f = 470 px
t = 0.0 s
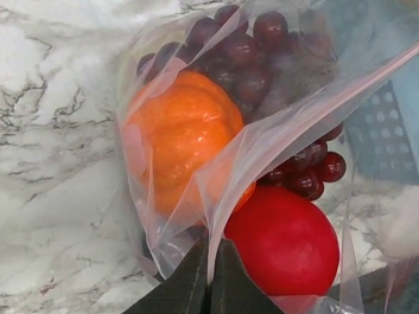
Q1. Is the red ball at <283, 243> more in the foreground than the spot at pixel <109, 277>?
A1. yes

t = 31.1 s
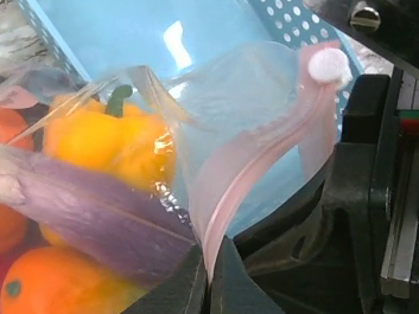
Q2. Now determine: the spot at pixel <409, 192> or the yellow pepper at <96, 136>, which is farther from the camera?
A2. Probably the yellow pepper at <96, 136>.

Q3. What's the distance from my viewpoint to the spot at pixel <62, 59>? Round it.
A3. Somewhere near 36 cm.

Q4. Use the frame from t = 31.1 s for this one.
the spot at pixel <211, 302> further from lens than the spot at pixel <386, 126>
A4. no

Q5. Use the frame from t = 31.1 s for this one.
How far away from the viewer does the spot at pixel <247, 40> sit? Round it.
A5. Depth: 47 cm.

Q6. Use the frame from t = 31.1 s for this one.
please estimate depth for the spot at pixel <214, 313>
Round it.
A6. Close to 8 cm.

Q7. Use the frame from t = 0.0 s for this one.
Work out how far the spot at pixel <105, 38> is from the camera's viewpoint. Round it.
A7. It's 37 cm away.

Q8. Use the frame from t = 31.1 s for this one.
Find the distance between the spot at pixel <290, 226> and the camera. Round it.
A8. That's 18 cm.

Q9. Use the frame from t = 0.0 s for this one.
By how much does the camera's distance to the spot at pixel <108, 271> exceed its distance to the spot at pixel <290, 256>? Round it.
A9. Around 12 cm, I think.

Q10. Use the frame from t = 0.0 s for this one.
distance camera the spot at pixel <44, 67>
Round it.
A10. 35 cm or so.

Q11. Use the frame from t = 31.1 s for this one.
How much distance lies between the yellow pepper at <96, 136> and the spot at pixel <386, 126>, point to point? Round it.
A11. That's roughly 15 cm.

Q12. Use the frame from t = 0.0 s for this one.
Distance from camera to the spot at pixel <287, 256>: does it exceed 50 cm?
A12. no

